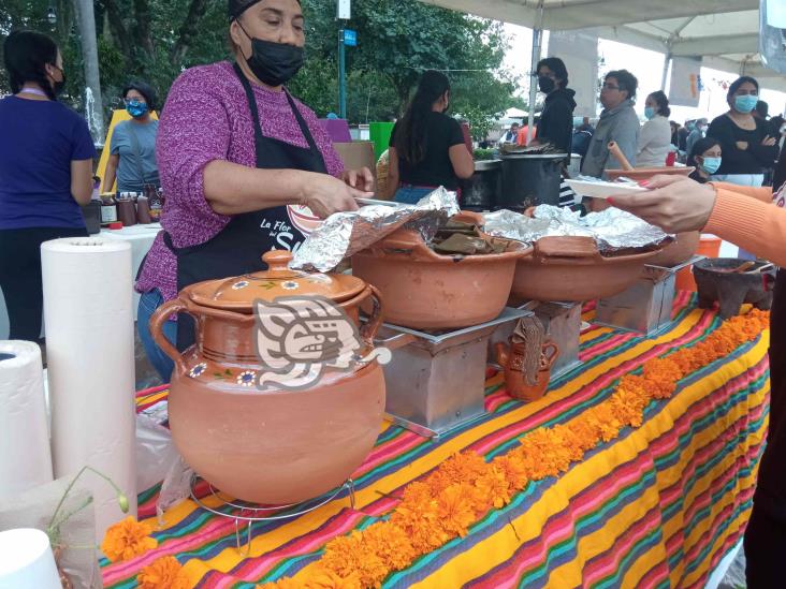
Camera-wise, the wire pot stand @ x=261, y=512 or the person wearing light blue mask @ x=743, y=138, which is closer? the wire pot stand
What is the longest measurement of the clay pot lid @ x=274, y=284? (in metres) 0.202 meters
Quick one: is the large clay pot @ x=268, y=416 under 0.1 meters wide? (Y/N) N
